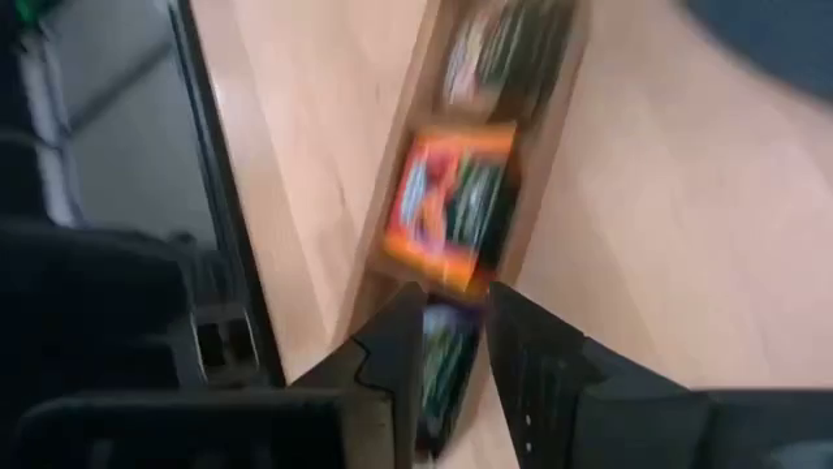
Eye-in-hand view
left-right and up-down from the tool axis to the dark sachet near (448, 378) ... Right by 0.4 cm, down by 7.1 cm.
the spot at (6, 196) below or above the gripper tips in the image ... Above.
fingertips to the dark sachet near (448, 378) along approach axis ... 5.9 cm.
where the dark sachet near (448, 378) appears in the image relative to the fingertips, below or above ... Below.
